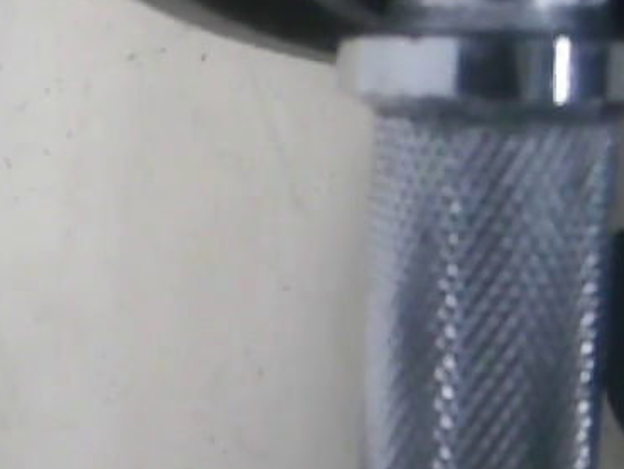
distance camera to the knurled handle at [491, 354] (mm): 81
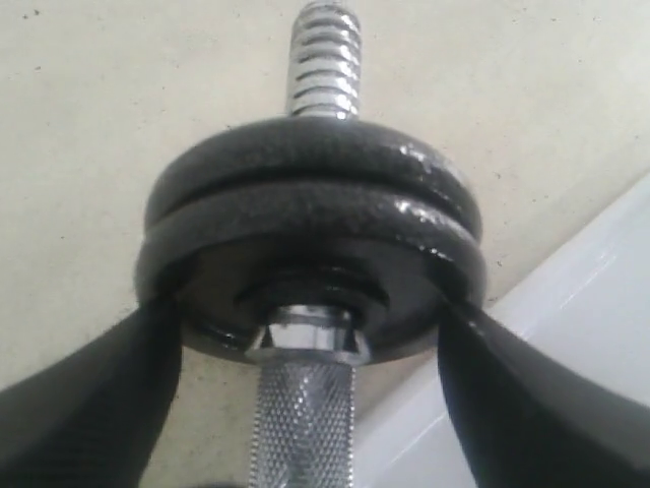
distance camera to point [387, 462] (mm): 163
